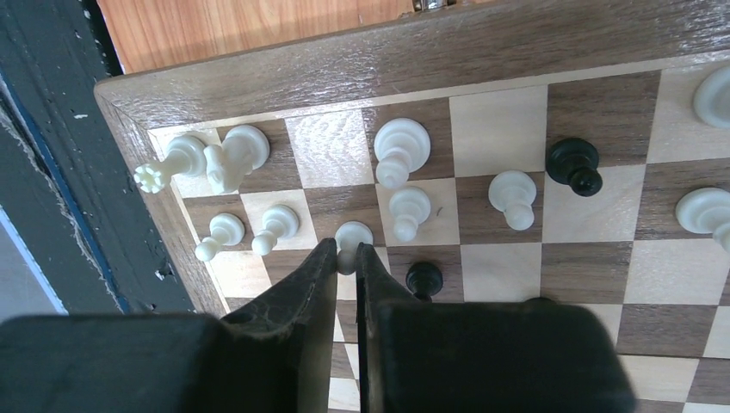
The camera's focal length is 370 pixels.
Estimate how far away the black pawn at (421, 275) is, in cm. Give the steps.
Real size ≈ 1.6 cm
Endpoints: (411, 265), (437, 293)
Size in pixels = √((437 − 411)² + (293 − 265)²) = 38 px
Distance = focal length × real size ÷ size in pixels = 370 × 1.6 ÷ 38 = 15.6 cm
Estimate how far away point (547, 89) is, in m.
0.116
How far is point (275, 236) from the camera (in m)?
0.151
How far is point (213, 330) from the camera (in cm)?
3.8
